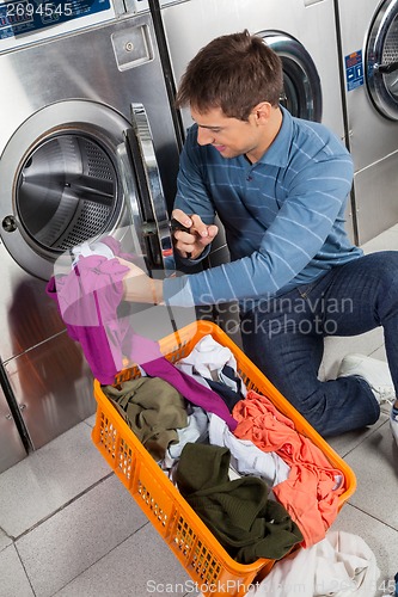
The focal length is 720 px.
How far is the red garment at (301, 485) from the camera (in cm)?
172.6
